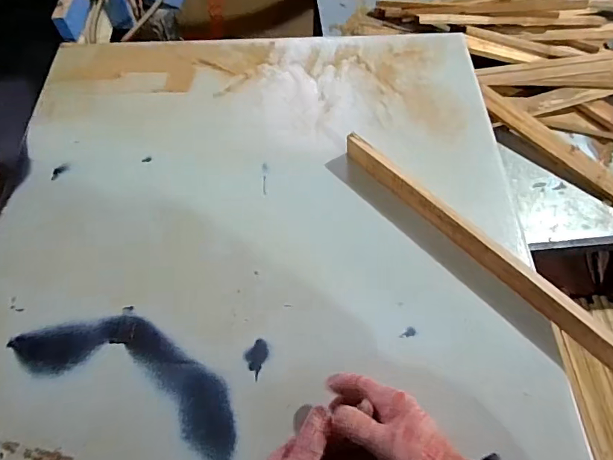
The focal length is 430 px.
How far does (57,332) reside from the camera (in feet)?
1.967

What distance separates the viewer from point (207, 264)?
2.088ft

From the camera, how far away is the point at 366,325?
0.604 meters

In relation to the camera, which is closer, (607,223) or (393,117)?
(393,117)

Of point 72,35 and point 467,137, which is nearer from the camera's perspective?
point 467,137

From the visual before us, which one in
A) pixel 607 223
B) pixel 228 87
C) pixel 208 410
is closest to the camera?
pixel 208 410

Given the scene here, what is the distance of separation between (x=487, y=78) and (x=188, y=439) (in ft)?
3.500

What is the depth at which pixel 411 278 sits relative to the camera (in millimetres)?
621

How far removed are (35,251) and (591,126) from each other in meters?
1.200

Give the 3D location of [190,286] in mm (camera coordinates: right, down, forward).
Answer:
(-170, 83, 624)

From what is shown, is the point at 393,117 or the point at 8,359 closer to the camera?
the point at 8,359

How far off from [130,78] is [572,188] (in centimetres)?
98.1

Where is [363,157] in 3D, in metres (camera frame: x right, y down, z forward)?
(0.091, -0.118, 0.698)

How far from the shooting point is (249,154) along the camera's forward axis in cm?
73.8

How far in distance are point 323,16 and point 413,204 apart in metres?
0.915

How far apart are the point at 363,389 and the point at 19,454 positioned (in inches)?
17.07

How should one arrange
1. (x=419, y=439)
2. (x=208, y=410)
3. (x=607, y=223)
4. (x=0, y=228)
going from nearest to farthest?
(x=419, y=439) → (x=208, y=410) → (x=0, y=228) → (x=607, y=223)

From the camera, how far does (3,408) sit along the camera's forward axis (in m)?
0.549

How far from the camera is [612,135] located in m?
1.023

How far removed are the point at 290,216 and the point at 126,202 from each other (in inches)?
10.35

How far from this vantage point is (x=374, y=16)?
1.336 m

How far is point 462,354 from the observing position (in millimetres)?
574

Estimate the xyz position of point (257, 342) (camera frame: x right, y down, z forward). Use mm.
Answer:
(-68, 154, 586)
